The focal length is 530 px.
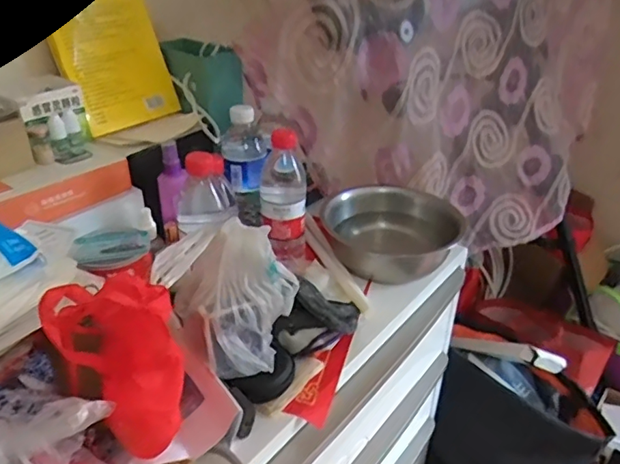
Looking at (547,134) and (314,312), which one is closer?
(314,312)

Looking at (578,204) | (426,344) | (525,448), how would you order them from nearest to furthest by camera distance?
(426,344) → (525,448) → (578,204)

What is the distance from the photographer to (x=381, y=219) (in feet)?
2.697

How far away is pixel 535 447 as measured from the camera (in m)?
1.020

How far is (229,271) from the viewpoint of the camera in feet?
1.642

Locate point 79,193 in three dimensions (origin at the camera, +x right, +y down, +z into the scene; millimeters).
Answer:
(-263, -44, 602)

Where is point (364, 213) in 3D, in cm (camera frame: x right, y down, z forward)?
(8.4, -2.9, 81.9)

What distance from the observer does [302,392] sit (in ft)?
1.887

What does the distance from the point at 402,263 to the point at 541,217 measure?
48.5 cm

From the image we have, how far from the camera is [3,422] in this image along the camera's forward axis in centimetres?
38.9

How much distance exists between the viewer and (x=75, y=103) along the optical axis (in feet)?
2.088

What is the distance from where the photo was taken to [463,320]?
4.038 ft

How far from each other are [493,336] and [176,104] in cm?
84.0

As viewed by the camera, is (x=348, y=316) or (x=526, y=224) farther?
(x=526, y=224)

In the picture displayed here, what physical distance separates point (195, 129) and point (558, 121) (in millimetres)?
782

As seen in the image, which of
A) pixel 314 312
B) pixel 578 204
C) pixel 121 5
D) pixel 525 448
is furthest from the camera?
pixel 578 204

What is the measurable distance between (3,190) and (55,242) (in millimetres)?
113

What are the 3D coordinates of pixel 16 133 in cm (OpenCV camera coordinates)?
(-32.5, -10.9, 58.3)

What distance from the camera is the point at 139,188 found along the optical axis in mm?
658

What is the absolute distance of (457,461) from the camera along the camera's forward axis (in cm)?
105.9

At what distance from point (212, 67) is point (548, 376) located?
89.6 cm

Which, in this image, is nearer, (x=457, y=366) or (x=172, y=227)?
(x=172, y=227)

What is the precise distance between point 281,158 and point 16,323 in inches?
15.53
